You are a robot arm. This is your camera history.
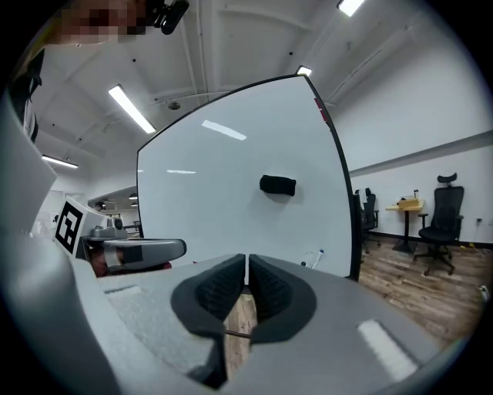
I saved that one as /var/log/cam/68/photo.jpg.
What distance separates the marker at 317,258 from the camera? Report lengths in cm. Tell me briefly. Around 35.6 centimetres.
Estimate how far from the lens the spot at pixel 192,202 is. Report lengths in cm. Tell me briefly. Depth: 51.7 centimetres.
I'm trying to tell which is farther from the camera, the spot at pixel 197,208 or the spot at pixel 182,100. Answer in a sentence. The spot at pixel 182,100 is the more distant one.
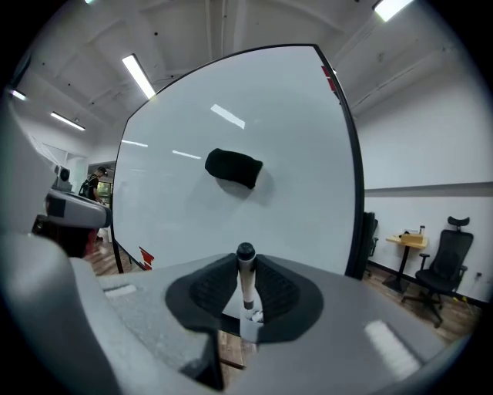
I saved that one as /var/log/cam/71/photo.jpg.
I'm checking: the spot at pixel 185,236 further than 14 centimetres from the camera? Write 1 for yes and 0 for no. 1
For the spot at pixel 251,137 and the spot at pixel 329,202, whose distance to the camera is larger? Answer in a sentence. The spot at pixel 251,137 is further away.
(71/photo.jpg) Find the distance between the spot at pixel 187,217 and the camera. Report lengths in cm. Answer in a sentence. Its depth is about 28.4 centimetres.
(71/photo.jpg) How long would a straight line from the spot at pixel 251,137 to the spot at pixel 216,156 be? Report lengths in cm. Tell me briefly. About 9.0 centimetres, straight-line.
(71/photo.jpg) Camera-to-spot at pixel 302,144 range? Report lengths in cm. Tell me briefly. Close to 21.0 centimetres.
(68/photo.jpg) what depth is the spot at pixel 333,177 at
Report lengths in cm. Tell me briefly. 35.3 centimetres or so.
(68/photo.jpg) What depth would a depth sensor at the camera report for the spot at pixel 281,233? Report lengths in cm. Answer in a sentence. It's 40.1 centimetres away.
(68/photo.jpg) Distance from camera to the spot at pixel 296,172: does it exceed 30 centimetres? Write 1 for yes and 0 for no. 1
